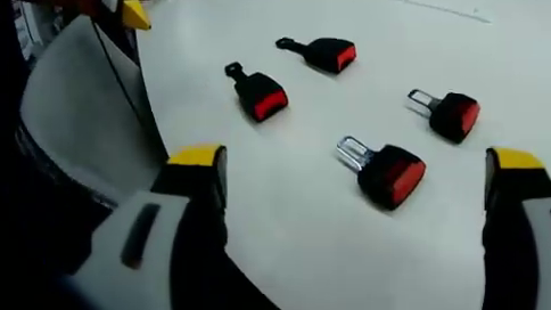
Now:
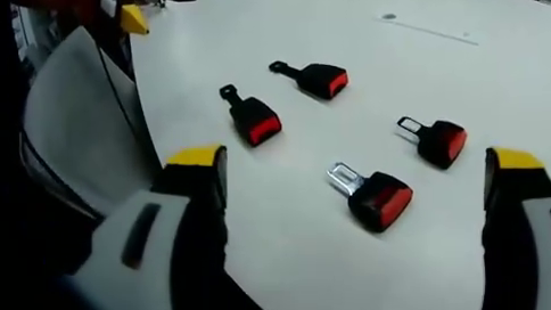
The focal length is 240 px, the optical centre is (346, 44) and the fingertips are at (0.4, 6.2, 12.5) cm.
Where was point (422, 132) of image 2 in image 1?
[434, 105]
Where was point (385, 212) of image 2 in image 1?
[397, 188]
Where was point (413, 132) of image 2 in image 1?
[425, 105]
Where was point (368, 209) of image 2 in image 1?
[379, 185]
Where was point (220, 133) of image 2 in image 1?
[225, 112]
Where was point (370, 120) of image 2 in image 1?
[379, 93]
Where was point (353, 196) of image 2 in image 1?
[363, 171]
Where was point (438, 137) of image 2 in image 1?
[451, 110]
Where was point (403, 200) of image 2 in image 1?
[416, 174]
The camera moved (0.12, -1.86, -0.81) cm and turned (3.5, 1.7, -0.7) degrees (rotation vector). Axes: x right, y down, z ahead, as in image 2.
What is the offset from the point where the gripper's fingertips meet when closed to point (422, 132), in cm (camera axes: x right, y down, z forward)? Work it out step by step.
Match in image 1: (434, 105)
Lens distortion: too large to triangulate
Estimated depth ≈ 26.0 cm
Right of the camera ≈ 9.0 cm
Down from the camera ≈ 10.4 cm
Offset = (right, down, depth) − fingertips = (9.0, 10.4, 26.0) − (0.4, 6.2, 12.5) = (8.6, 4.2, 13.5) cm
Is that point where the fingertips would close? no
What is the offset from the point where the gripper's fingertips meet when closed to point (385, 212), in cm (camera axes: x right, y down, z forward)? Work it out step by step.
Match in image 1: (397, 188)
Lens distortion: too large to triangulate
Estimated depth ≈ 16.9 cm
Right of the camera ≈ 3.3 cm
Down from the camera ≈ 14.6 cm
Offset = (right, down, depth) − fingertips = (3.3, 14.6, 16.9) − (0.4, 6.2, 12.5) = (2.9, 8.4, 4.4) cm
Is that point where the fingertips would close? no
